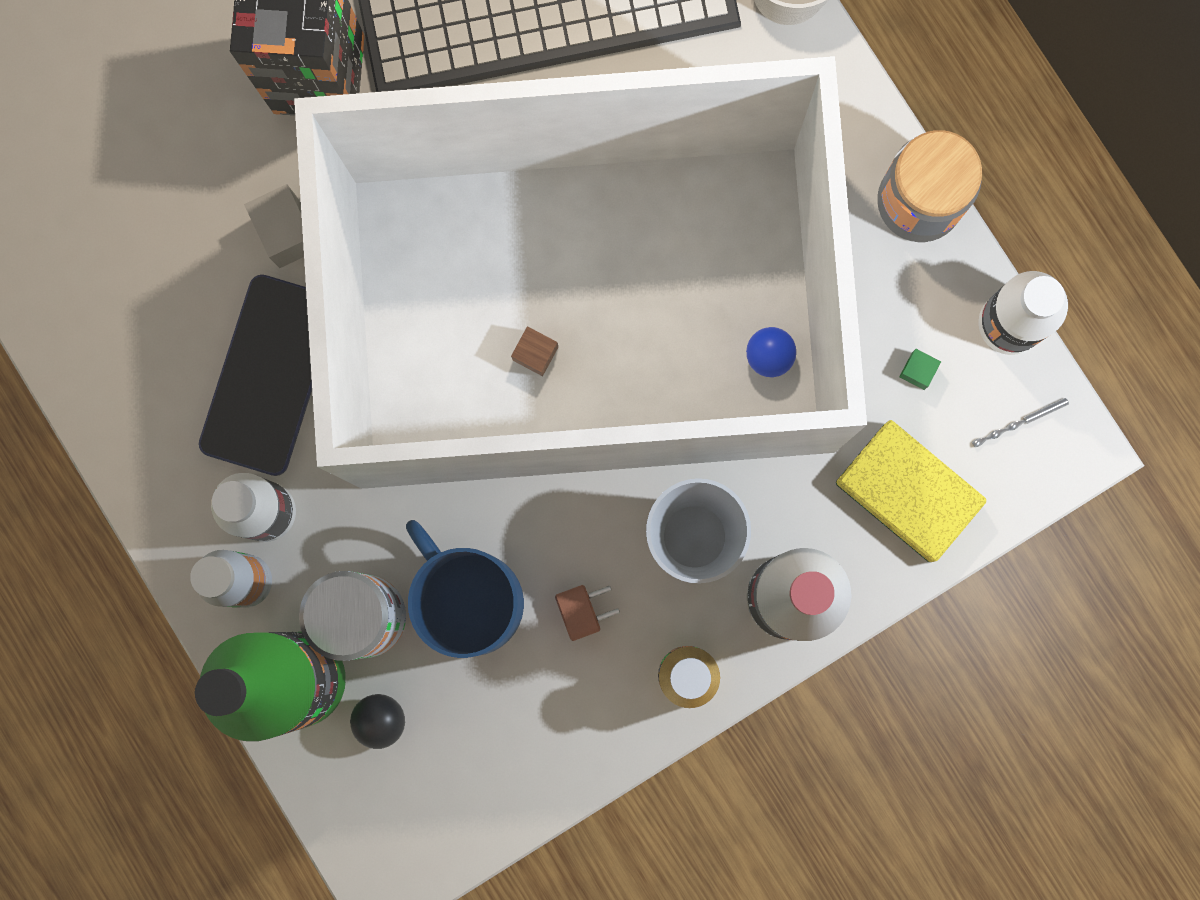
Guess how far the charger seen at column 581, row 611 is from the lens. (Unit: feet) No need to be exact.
Around 5 feet
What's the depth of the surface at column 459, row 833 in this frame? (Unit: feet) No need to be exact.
Around 5 feet
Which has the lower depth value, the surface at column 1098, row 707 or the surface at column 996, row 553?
The surface at column 996, row 553
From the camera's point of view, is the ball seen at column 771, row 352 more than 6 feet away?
Nope
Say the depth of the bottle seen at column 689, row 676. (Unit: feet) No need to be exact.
Around 5 feet
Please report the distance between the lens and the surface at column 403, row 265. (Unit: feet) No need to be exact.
Around 5 feet
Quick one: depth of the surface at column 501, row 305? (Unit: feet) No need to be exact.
Around 5 feet
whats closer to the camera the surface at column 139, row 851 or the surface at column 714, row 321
The surface at column 714, row 321
